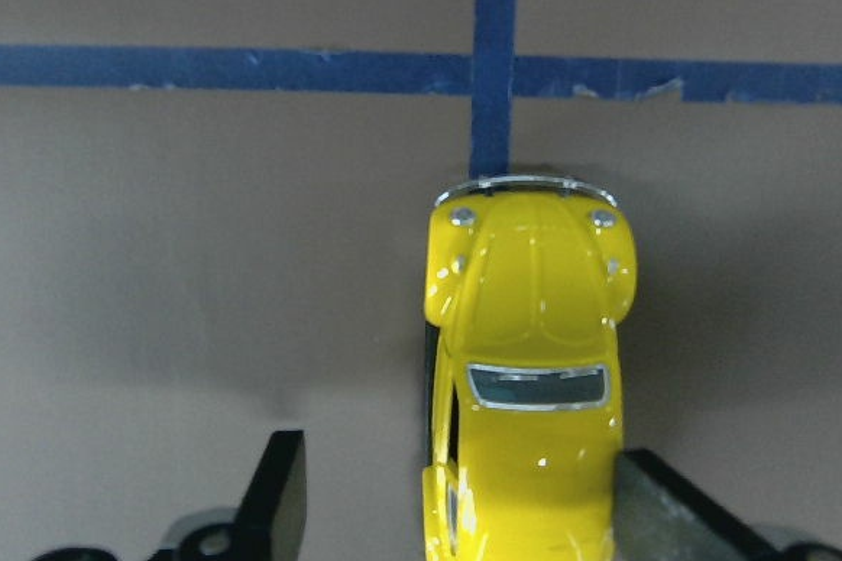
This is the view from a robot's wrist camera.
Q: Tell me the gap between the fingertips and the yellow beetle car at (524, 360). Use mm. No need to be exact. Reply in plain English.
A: I'd put it at 35 mm.
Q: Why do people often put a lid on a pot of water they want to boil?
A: A lid traps heat, so the water boils sooner.
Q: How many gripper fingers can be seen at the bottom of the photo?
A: Two gripper fingers can be seen.
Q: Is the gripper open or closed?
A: It is open.
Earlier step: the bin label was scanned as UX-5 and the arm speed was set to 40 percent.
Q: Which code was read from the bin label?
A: UX-5
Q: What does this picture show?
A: A yellow toy car sits between two dark gripper fingers on a plain greyish-brown surface marked with crossing strips of blue tape.
